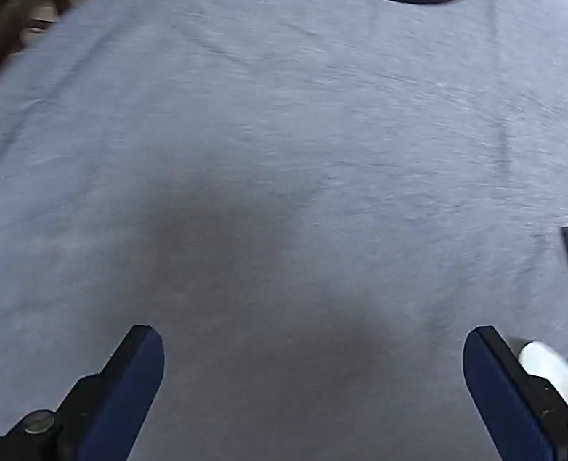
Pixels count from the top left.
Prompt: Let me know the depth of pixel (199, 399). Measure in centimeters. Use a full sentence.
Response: The distance between the lens and pixel (199, 399) is 20 centimeters.

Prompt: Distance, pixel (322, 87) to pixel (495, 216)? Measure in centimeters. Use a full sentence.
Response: Measured in 3D, the distance from pixel (322, 87) to pixel (495, 216) is 14 centimeters.

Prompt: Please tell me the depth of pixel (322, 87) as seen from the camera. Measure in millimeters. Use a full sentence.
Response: Along the camera's viewing axis, pixel (322, 87) is 292 millimeters out.

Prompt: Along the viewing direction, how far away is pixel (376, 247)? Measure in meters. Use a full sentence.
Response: The z-distance from the camera to pixel (376, 247) is 0.24 meters.

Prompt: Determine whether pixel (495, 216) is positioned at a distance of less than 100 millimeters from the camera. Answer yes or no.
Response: no

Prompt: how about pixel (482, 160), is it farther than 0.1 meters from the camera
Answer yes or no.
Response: yes

